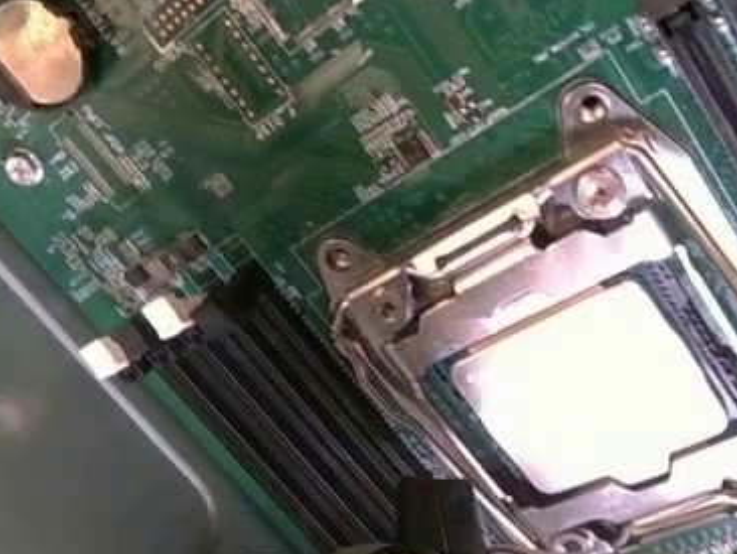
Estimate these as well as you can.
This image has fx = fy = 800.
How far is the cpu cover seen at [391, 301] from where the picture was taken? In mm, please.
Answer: 154
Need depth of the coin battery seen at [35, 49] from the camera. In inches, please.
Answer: 6
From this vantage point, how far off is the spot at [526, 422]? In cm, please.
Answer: 16
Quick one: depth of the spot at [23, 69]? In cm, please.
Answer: 15
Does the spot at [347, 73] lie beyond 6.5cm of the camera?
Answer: yes
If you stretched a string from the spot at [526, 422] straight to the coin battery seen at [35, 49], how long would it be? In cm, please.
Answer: 12
